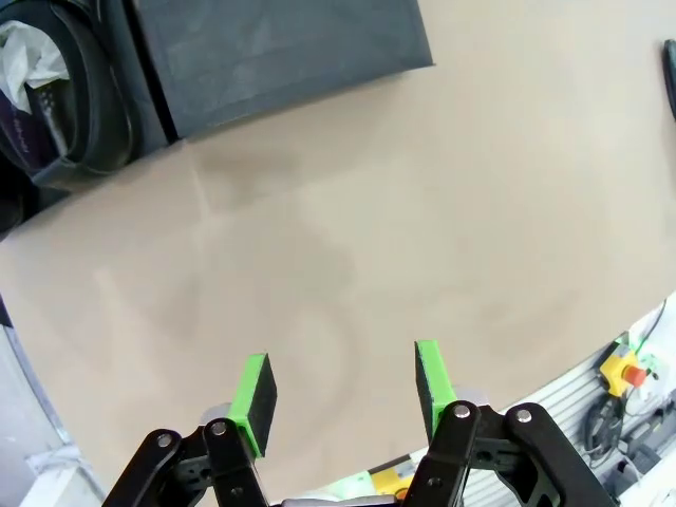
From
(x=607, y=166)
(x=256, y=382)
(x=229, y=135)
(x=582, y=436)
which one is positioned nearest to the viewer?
(x=256, y=382)

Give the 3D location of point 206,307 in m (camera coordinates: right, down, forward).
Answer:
(-0.126, 0.045, 0.341)

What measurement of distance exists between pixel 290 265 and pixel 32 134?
9.68 inches

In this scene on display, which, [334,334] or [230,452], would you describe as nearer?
[230,452]

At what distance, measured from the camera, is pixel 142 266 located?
32.4cm

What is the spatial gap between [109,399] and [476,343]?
1.329ft

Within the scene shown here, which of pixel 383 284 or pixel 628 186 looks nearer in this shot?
pixel 383 284

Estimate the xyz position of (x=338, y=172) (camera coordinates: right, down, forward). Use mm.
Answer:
(-3, -80, 346)

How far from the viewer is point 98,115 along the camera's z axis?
6.87 inches

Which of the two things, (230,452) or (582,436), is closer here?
(230,452)

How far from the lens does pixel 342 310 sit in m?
0.37

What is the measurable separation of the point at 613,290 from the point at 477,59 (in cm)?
35.7

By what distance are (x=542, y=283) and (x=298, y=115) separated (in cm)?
32.8

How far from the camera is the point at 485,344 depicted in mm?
406

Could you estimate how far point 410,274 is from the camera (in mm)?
375

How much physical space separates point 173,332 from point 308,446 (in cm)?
18.8

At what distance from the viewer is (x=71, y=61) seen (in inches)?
6.02

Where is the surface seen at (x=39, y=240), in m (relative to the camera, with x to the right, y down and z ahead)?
(-0.300, -0.019, 0.297)

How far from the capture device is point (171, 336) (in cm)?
33.8

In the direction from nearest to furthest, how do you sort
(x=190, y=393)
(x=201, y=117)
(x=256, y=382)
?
(x=256, y=382) → (x=201, y=117) → (x=190, y=393)

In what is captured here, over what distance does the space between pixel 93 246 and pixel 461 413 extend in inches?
13.65

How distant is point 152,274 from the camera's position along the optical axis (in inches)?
12.86

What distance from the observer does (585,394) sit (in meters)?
0.64
